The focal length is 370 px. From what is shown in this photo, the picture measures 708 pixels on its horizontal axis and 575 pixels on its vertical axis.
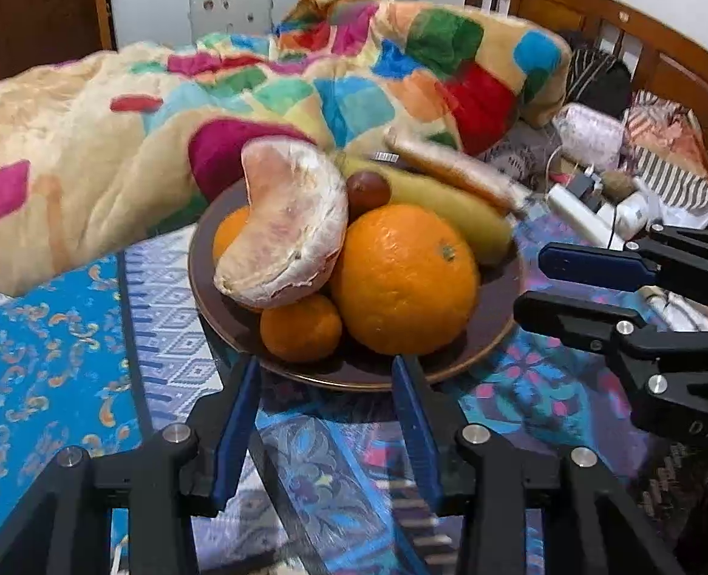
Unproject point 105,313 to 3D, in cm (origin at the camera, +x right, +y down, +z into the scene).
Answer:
(-14.7, 1.7, 18.6)

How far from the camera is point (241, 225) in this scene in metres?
0.165

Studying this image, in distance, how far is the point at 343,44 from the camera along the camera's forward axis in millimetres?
727

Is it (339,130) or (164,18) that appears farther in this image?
(164,18)

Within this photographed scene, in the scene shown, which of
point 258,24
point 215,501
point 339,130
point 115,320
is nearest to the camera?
point 215,501

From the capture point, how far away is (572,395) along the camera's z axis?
171mm

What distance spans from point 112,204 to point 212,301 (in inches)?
10.35

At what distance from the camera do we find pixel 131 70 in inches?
21.74

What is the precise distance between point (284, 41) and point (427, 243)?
958mm

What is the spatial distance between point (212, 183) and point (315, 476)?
0.322 meters

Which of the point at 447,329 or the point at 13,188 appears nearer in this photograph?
the point at 447,329

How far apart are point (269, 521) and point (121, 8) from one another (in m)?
2.041

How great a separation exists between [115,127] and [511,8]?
151.3 cm

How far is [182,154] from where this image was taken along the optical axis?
34.5cm

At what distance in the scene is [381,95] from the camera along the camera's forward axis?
51.3cm

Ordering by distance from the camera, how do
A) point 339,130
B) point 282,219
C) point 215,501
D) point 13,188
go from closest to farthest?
point 215,501 < point 282,219 < point 13,188 < point 339,130

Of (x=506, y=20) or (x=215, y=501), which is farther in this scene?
(x=506, y=20)

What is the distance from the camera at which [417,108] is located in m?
0.509

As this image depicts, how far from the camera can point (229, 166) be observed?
359mm

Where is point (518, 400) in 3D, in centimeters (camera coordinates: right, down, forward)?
(8.3, 5.7, 16.8)

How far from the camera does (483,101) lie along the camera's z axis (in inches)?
21.15

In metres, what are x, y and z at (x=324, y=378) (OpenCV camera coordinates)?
(-0.012, 0.037, 0.150)

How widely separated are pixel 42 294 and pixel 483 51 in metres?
0.684
